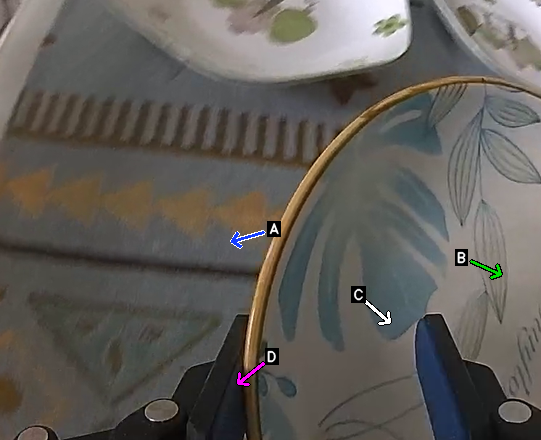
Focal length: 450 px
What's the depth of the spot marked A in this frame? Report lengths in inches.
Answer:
7.9 in.
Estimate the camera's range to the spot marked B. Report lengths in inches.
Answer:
5.8 in.
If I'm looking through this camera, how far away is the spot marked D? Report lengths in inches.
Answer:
3.7 in.
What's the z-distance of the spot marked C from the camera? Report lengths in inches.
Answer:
5.2 in.
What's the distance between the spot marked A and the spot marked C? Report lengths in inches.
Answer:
3.6 in.
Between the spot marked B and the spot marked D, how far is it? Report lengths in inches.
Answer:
4.2 in.
